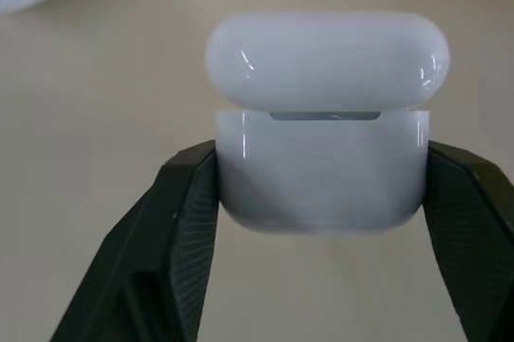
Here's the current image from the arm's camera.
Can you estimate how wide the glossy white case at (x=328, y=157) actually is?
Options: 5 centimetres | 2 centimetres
5 centimetres
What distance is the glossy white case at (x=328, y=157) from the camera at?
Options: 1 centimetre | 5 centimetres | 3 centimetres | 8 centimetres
8 centimetres
